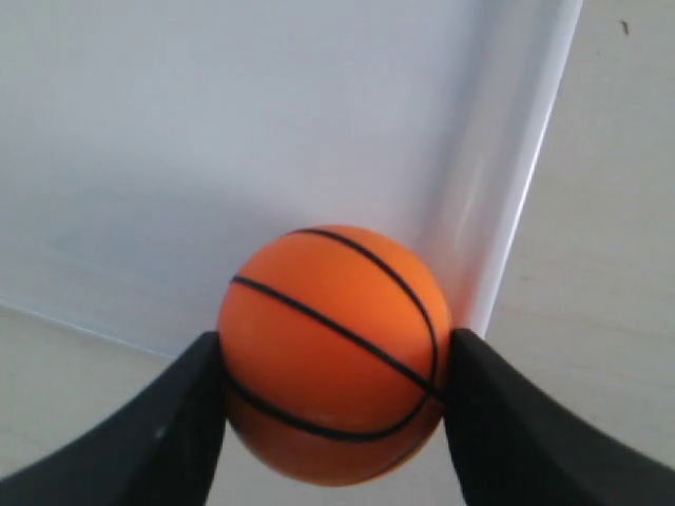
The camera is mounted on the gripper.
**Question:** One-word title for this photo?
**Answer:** Basketball

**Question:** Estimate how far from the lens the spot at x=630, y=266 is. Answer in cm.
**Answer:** 14.1 centimeters

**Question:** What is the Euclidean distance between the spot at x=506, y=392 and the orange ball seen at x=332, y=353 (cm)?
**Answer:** 3.2 centimeters

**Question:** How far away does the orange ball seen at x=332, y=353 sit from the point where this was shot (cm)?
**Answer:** 10.0 centimeters

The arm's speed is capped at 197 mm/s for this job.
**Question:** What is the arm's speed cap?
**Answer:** 197 mm/s

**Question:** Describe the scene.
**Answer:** An orange ball with black basketball-style lines sits between two dark gripper fingers. Behind it is a white, tray-like object with a raised edge, resting on a pale beige surface.

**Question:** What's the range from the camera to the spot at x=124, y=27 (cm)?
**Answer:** 16.7 centimeters

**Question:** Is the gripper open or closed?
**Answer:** Closed around an object

